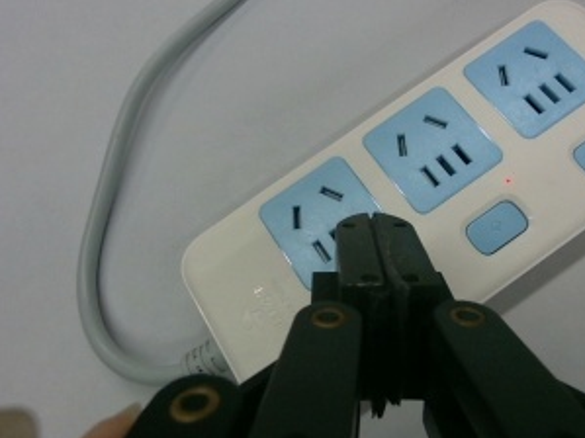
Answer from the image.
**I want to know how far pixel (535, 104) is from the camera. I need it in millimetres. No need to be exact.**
131

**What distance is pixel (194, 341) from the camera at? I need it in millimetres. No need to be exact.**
170

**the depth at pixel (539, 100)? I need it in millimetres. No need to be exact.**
131

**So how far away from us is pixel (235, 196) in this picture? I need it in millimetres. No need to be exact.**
183

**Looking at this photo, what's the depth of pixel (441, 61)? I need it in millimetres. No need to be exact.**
176

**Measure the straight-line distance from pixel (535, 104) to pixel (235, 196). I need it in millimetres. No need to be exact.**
119

